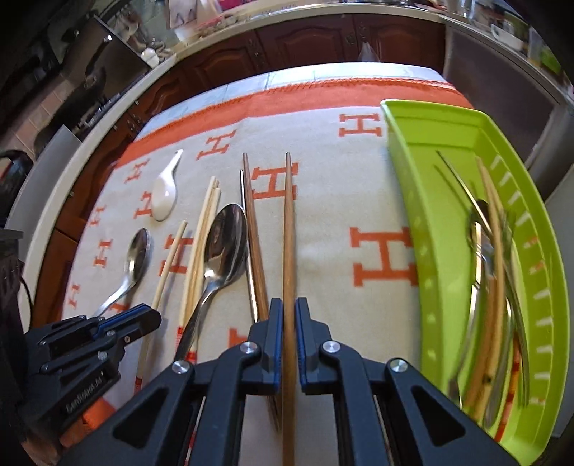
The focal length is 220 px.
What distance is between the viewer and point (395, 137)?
0.430 feet

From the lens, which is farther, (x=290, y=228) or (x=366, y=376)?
(x=290, y=228)

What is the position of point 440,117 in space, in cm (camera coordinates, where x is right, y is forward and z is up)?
(14.0, 13.9, 11.9)

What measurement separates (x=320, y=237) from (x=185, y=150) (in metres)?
0.239

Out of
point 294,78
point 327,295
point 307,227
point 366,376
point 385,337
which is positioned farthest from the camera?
point 294,78

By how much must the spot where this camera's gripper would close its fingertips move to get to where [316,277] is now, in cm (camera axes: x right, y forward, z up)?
(1.8, 1.8, 1.6)

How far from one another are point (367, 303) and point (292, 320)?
5.1 centimetres

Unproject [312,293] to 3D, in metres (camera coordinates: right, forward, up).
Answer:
(0.017, 0.143, -0.031)

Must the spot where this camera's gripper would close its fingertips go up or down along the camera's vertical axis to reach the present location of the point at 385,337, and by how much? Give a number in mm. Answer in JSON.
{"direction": "down", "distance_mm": 20}

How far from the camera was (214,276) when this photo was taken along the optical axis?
0.158 metres

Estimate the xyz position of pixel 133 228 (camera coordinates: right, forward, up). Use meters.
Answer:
(-0.197, 0.229, 0.024)

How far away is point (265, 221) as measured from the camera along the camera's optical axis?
0.581ft

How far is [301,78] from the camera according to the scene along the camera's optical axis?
28.9 centimetres

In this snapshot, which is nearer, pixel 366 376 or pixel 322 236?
pixel 366 376

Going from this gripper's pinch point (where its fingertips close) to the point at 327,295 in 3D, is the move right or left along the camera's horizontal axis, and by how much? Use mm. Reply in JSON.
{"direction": "right", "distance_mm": 25}

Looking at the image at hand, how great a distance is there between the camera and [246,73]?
68.8 cm

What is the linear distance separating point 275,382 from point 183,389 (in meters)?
0.033

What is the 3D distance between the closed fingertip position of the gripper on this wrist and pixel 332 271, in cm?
3.9

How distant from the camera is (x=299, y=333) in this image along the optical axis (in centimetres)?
9.2

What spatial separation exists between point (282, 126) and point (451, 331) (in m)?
0.255

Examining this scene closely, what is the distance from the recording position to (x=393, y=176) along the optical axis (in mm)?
165

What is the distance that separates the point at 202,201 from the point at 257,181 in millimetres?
61

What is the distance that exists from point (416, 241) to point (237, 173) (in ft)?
0.573

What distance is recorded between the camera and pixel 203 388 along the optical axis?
0.063 metres

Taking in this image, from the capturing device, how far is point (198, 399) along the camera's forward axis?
0.205ft

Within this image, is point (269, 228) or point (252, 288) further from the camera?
point (269, 228)

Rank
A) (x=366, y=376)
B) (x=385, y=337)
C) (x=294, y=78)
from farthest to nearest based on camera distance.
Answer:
(x=294, y=78) > (x=385, y=337) > (x=366, y=376)
